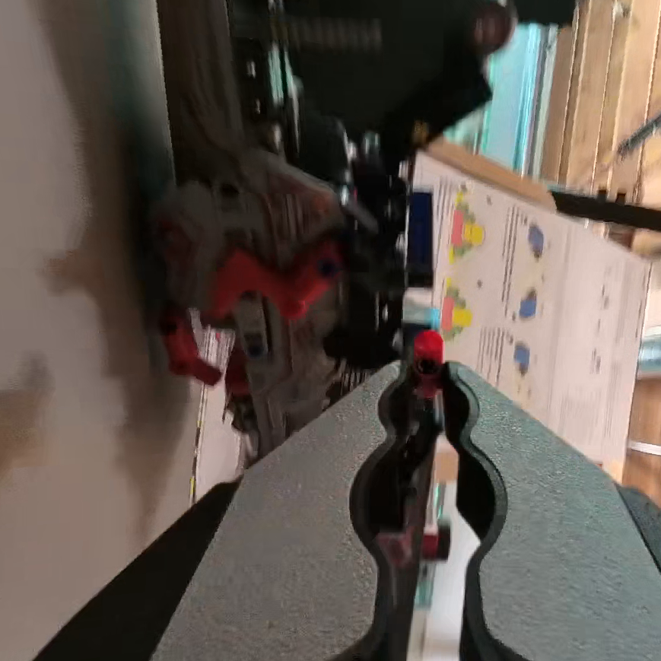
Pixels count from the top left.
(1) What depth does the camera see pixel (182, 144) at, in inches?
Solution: 6.6 inches.
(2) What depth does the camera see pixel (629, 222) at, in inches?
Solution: 40.9 inches.
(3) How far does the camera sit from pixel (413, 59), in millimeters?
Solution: 152 millimeters.
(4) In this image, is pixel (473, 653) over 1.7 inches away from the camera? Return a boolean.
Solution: True
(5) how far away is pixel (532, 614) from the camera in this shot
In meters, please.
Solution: 0.066 meters.
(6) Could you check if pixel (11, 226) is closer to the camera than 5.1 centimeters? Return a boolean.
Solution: False
